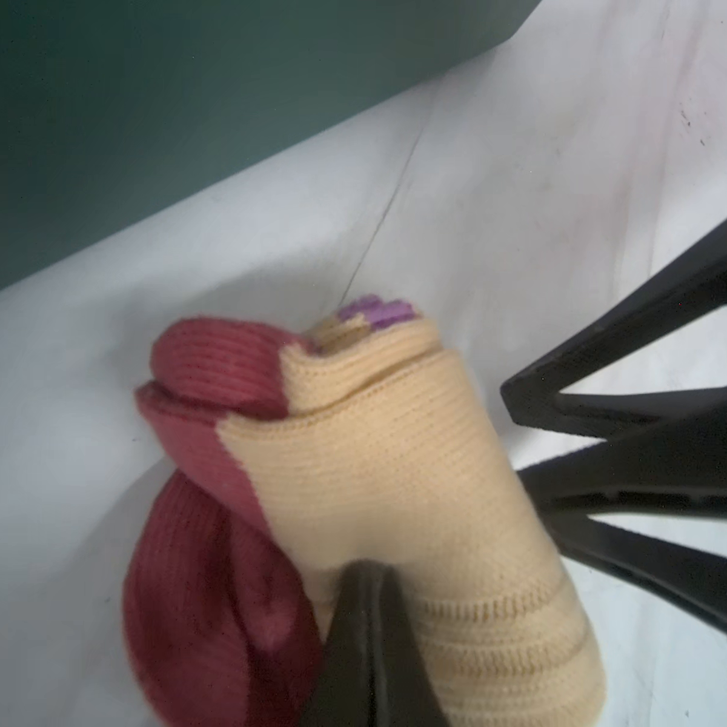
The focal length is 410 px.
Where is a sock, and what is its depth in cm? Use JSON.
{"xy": [378, 473], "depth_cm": 7.3}
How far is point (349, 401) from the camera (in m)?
0.069
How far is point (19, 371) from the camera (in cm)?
9.3
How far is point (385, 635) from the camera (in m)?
0.070
